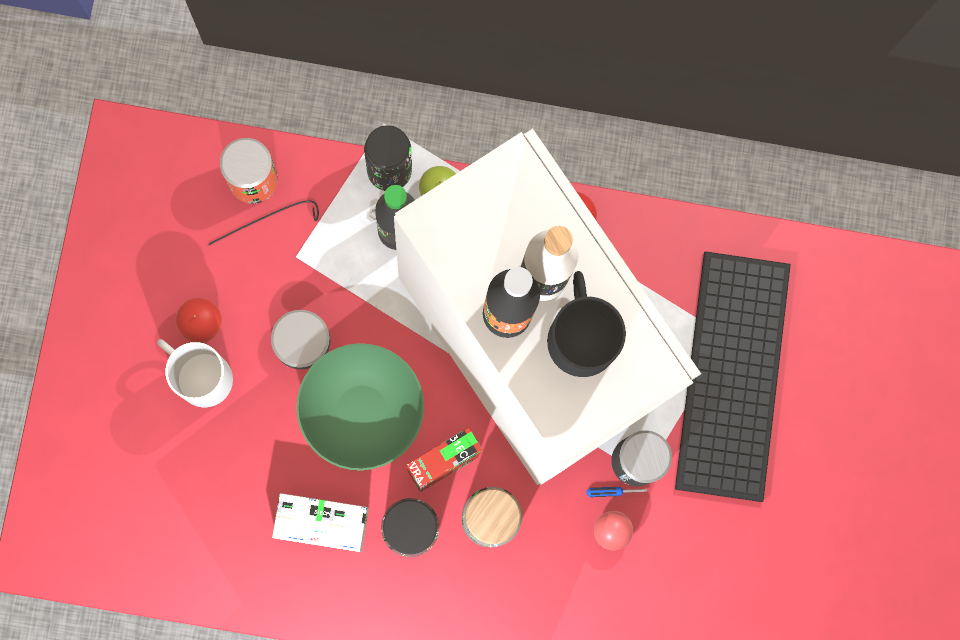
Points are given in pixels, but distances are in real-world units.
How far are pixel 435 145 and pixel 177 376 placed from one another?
1.071 meters

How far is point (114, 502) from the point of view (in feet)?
7.716

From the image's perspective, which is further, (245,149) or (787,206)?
(787,206)

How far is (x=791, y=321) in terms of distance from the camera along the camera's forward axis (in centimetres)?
242.7

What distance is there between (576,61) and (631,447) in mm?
975

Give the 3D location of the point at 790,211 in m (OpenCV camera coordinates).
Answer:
(0.628, -0.220, 3.283)

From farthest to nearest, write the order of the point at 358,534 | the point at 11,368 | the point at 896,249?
1. the point at 11,368
2. the point at 896,249
3. the point at 358,534

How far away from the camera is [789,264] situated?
7.961 ft

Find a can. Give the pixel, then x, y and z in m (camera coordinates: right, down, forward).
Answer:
[641, 458], at (0.227, 0.194, 2.277)

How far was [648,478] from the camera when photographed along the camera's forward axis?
2273 mm

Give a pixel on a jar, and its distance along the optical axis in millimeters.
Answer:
[491, 517], 2256 millimeters

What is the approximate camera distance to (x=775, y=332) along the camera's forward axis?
2.407 meters

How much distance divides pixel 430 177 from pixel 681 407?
0.503 meters

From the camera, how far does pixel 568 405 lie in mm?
1959

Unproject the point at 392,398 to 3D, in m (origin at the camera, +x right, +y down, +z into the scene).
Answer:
(-0.128, 0.115, 2.382)

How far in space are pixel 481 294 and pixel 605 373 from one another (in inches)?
7.03

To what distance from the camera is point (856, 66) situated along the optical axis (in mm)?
2772

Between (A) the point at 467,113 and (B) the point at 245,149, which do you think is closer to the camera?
(B) the point at 245,149

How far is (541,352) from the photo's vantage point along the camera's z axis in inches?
77.45
